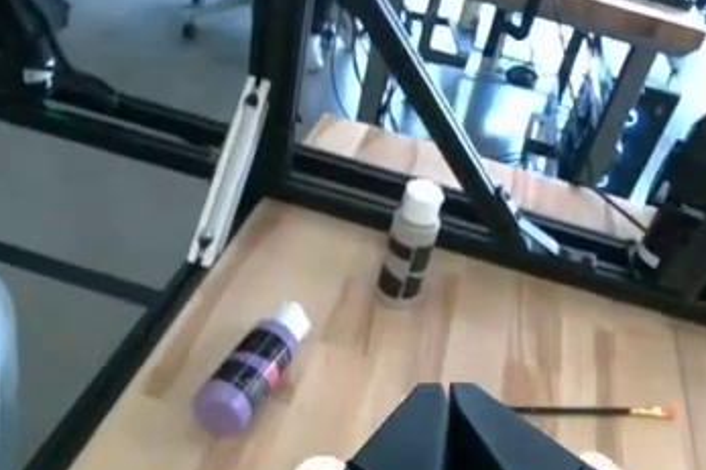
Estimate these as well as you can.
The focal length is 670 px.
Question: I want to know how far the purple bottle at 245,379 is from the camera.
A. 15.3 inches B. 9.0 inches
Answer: A.

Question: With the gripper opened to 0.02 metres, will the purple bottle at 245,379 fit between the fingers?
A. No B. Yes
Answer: A.

